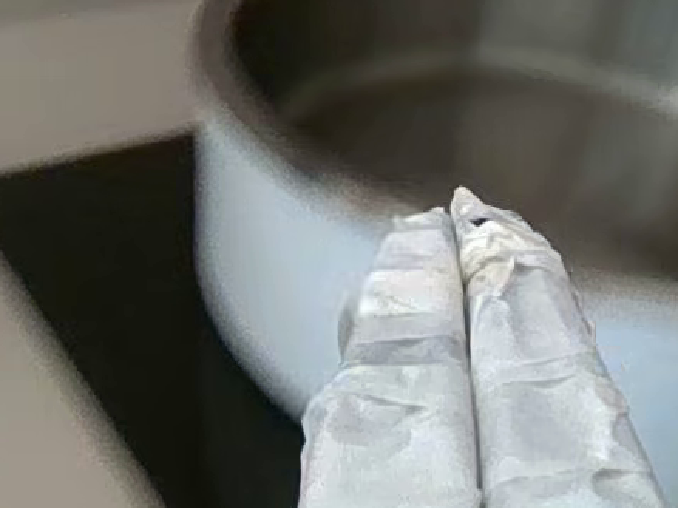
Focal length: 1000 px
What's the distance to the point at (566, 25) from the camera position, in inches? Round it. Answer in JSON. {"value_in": 21}
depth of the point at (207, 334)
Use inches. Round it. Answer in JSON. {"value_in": 16}
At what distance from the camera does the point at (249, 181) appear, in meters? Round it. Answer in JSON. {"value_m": 0.34}
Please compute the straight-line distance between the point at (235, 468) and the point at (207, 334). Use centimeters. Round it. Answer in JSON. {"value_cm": 7}
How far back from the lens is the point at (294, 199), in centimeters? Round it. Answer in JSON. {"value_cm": 32}
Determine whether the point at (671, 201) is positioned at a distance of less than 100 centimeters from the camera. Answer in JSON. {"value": true}
